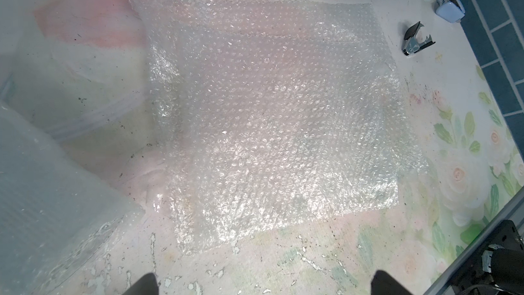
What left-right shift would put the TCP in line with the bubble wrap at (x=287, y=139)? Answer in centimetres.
3.1 cm to the right
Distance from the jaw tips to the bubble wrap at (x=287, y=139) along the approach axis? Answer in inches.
approximately 8.5 in
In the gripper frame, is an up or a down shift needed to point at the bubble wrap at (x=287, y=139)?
down
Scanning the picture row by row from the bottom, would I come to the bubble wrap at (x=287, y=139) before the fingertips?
no
